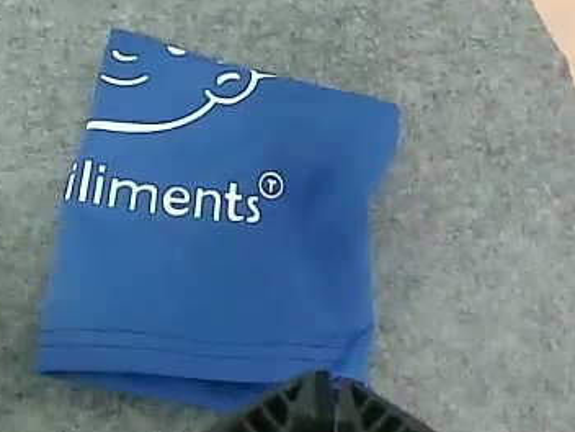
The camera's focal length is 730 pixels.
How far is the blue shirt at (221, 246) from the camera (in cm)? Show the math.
Real span ≈ 15.5 cm
Edge pixels: (191, 404), (256, 71)
Span in the image = sqrt((256 - 191)^2 + (404 - 71)^2) = 339 px
Depth = focal length * real span / span in the image = 730 * 15.5 / 339 = 33.4 cm
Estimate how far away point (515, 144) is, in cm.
42.5
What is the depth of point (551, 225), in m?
0.42
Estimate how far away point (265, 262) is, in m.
0.32
